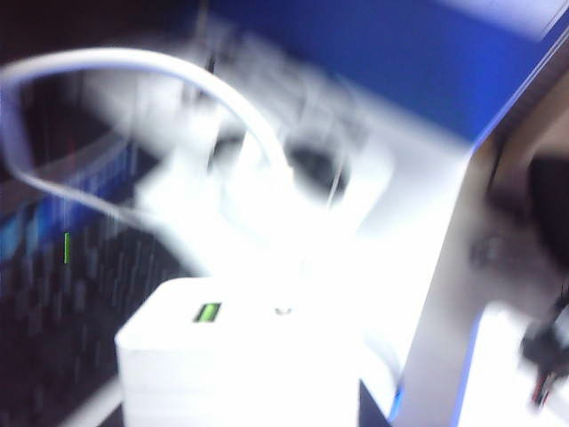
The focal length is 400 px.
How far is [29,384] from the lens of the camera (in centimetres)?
32.1

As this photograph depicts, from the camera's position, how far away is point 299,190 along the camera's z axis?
1.800ft

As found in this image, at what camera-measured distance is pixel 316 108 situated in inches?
28.99

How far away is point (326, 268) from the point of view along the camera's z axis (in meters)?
0.48

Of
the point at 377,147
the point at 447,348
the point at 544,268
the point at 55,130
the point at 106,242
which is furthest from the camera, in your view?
the point at 544,268

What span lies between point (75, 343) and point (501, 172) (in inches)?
71.90

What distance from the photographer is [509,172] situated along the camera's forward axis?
5.569 feet

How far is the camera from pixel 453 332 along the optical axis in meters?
1.41

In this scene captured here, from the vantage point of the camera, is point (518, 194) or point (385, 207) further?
point (518, 194)

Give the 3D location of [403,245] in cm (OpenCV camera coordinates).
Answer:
(15.5, 4.3, 56.5)

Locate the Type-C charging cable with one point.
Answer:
[222, 88]

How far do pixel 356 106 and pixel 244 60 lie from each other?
23.4 centimetres

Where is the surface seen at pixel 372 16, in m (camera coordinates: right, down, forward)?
(0.131, -0.321, 0.657)

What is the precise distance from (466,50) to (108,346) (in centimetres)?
62.9

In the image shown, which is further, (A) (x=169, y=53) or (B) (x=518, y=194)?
(B) (x=518, y=194)

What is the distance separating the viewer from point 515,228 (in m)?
1.79

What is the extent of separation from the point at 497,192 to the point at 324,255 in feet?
5.12

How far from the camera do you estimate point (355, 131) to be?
2.288 ft

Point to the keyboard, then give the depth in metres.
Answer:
(53, 294), 0.364 metres
